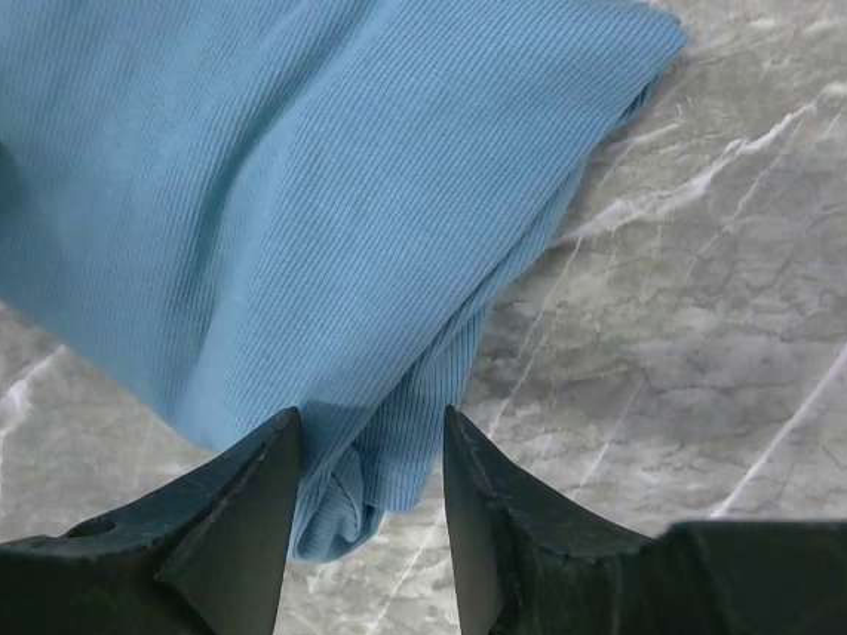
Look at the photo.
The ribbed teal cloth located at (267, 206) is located six centimetres from the end effector's fingertips.
